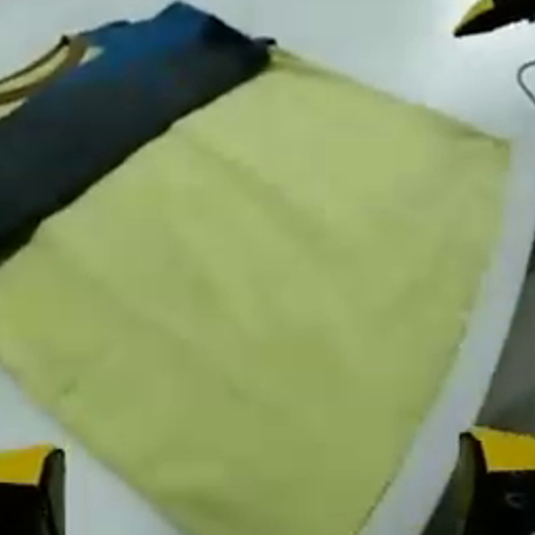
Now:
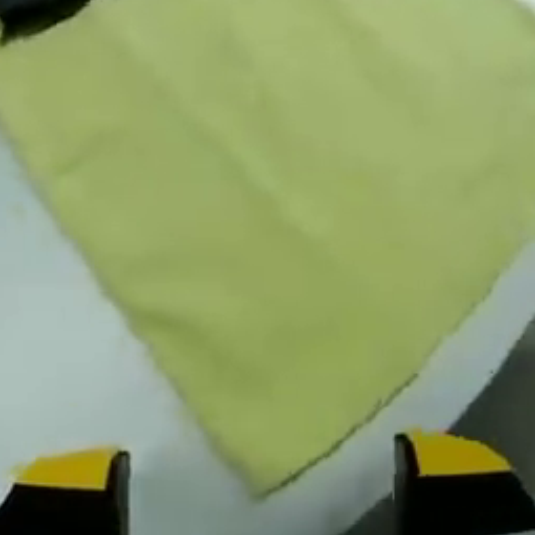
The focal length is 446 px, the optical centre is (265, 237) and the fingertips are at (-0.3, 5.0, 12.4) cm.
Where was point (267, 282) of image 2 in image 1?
[250, 447]
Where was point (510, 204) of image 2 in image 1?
[439, 316]
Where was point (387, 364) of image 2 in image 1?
[361, 481]
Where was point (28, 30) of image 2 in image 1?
out of view
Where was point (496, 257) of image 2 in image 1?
[435, 366]
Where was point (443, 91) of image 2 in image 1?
[359, 233]
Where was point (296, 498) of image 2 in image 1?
out of view
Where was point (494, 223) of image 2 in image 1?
[426, 338]
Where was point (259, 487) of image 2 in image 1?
out of view
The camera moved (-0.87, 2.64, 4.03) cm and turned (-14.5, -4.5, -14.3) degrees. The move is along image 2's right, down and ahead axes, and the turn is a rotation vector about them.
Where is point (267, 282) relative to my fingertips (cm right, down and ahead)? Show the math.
Same point in image 1: (250, 447)
Lens distortion: too large to triangulate
Estimated depth: about 16.2 cm
Right of the camera = (x - centre x) * depth / focal length = (267 - 265) * 16.2 / 446 = 0.1 cm
Down from the camera = (y - centre y) * depth / focal length = (282 - 237) * 16.2 / 446 = 1.6 cm
From the fingertips = (right, down, depth) - fingertips = (0.1, 1.6, 16.2) - (-0.3, 5.0, 12.4) = (0.4, -3.4, 3.8) cm
Would the fingertips close on that exact spot? no
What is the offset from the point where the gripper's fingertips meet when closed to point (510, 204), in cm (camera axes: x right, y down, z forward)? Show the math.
Same point in image 1: (439, 316)
Lens distortion: too large to triangulate
Estimated depth: about 19.5 cm
Right of the camera: about 12.0 cm
Down from the camera: about -1.6 cm
From the fingertips = (right, down, depth) - fingertips = (12.0, -1.6, 19.5) - (-0.3, 5.0, 12.4) = (12.3, -6.6, 7.1) cm
Would the fingertips close on that exact spot? no
